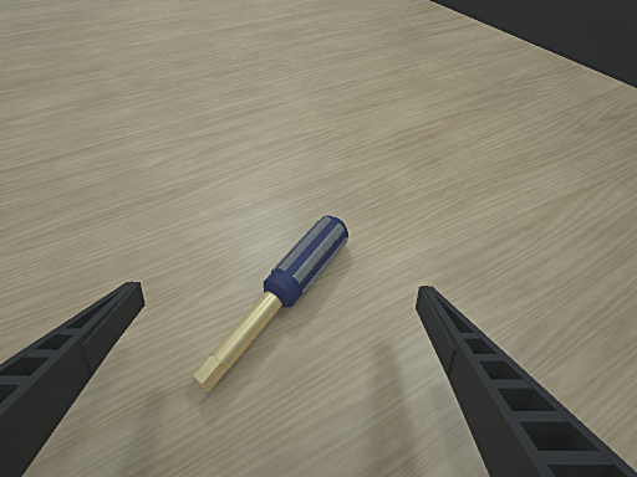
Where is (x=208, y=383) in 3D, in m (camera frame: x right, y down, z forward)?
(-0.039, 0.052, 0.120)

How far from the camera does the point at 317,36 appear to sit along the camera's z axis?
0.348 meters

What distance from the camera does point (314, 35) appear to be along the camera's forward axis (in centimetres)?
35.0

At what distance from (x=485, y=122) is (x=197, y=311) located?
236 millimetres

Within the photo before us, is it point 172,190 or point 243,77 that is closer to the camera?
point 172,190

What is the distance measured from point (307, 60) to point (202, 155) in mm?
159

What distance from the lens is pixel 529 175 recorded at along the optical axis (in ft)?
0.691

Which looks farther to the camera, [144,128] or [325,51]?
[325,51]

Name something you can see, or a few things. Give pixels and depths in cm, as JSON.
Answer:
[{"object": "screwdriver", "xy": [278, 293], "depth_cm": 14.0}]

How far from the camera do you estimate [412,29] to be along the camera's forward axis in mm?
363

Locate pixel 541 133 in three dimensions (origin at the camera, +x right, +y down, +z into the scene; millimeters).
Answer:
(160, -75, 240)

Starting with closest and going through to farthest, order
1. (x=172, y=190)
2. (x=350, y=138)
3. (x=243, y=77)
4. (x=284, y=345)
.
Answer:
(x=284, y=345) → (x=172, y=190) → (x=350, y=138) → (x=243, y=77)

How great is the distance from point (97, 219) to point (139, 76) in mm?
171

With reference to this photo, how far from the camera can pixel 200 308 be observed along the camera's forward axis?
151mm

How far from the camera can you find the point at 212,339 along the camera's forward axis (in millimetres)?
142

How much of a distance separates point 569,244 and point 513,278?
1.70 inches

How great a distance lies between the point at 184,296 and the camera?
0.510 feet

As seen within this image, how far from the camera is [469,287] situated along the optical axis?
0.159 metres
